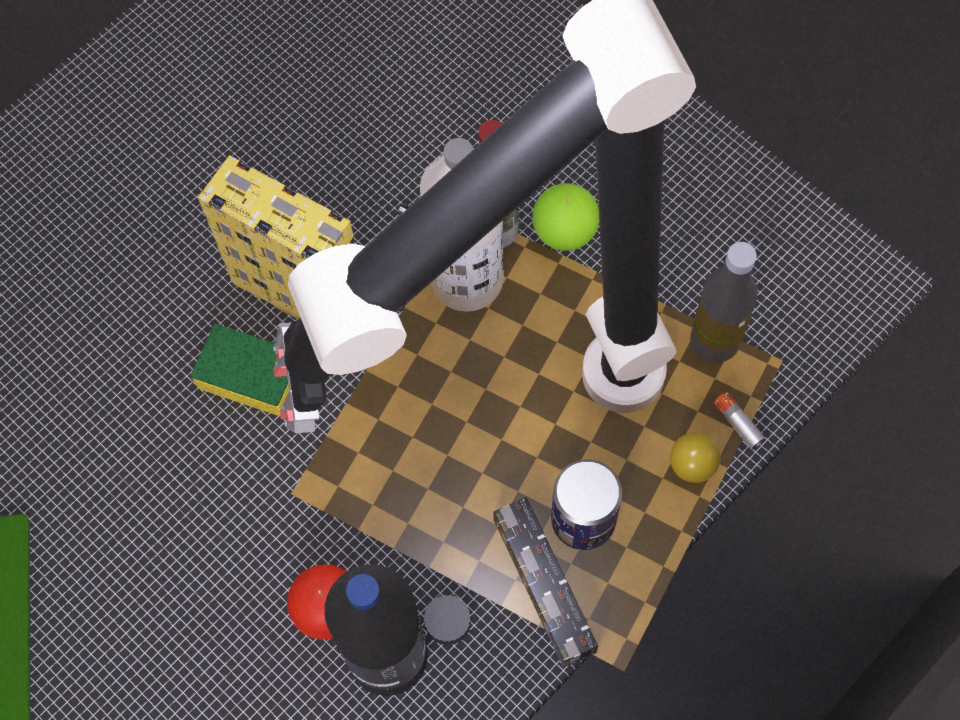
**What's the distance from my viewpoint to the box seen at (545, 582)? Answer in m.**
1.70

**Please report the distance between the lens and the ball seen at (695, 457). Answer in m.**
1.73

**Tell me the distance from the viewpoint to the bottle seen at (725, 306). Answer in m.**
1.70

**Distance, the bottle seen at (725, 306) to the box seen at (545, 582)? Answer in m.**
0.36

**distance camera the point at (23, 14)
Answer in m.**
2.98

**Is the point at (167, 193) nearer to the point the photo was taken from than the point at (607, 191)?**
No.

**The ball seen at (695, 457) and the point at (634, 244): distance? Answer in m.**
0.39

